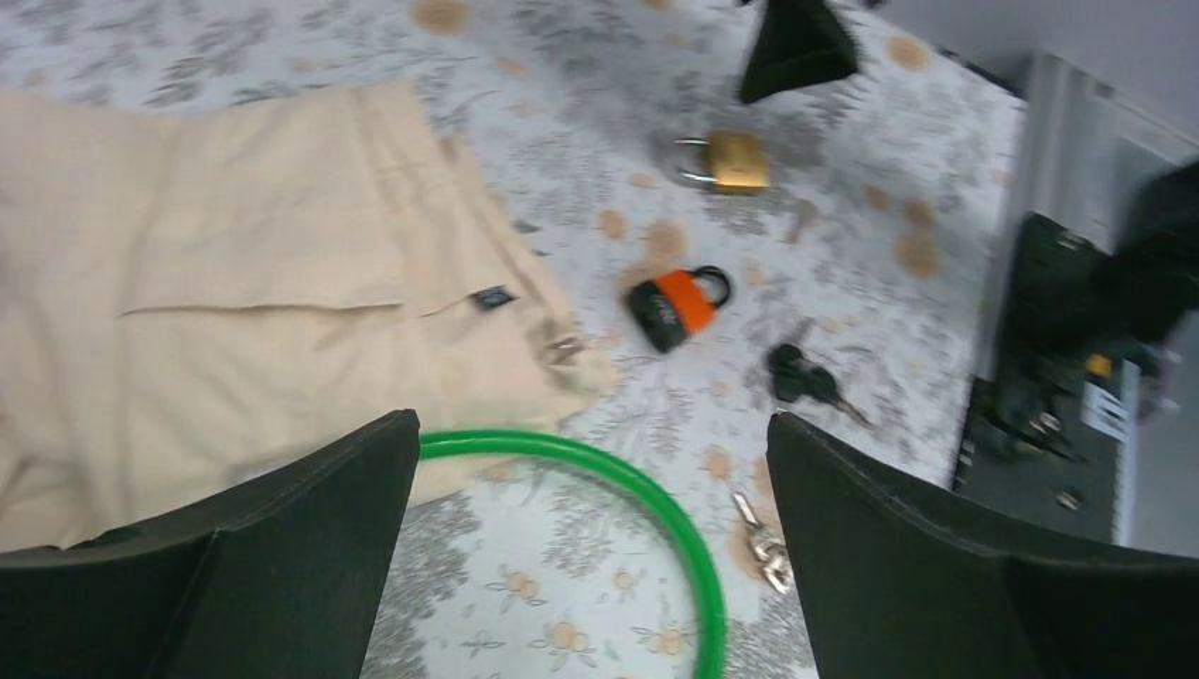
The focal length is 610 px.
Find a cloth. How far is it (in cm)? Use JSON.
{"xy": [252, 248], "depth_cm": 29.4}
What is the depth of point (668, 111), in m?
0.464
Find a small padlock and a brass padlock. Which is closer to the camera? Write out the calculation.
Small padlock: at (672, 307), depth ≈ 37.6 cm
Brass padlock: at (734, 156), depth ≈ 44.0 cm
Depths: 37.6 < 44.0
Answer: small padlock
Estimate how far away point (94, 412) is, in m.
0.251
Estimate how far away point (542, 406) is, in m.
0.327
